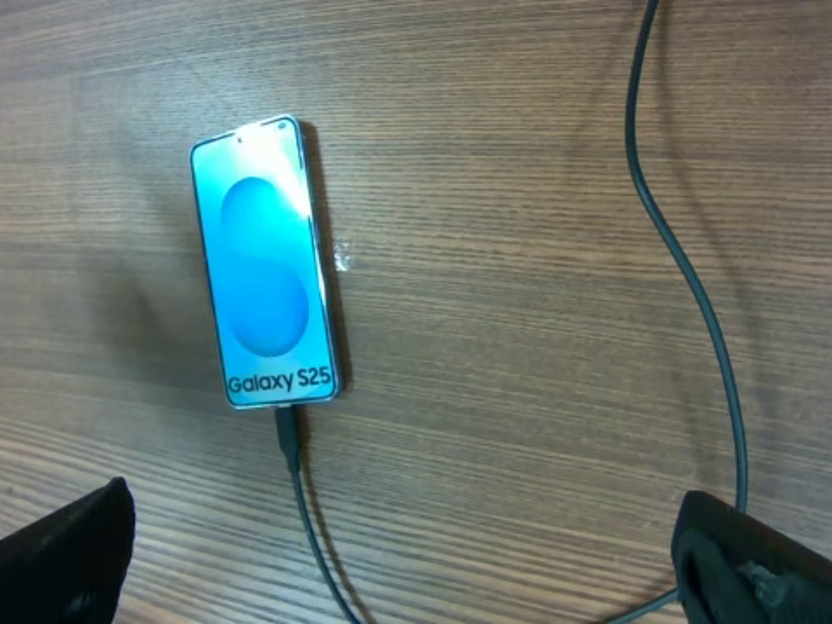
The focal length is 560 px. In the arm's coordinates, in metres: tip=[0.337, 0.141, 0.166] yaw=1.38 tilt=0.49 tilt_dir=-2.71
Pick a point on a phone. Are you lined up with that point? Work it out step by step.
Phone: at (253, 189)
Going straight down, the gripper lands at: (515, 372)
Gap right in the image ≈ -0.134 m
Gap up in the image ≈ 0.089 m
Image right, in the arm's axes = (cos(yaw), sin(yaw)) = (cos(1.38), sin(1.38)) = (0.190, 0.982)
Image up, in the arm's axes = (-sin(yaw), cos(yaw)) = (-0.982, 0.190)
Move = gap right · image right + gap up · image up = -0.134 · (0.190, 0.982) + 0.089 · (-0.982, 0.190) = (-0.113, -0.115) m
Goal = tip + move = (0.337, 0.141) + (-0.113, -0.115) = (0.224, 0.026) m
Length of the move = √((-0.113)² + (-0.115)²) = 0.161 m
Lined up (within 0.02 m)? 0.161 ≥ 0.02, so no
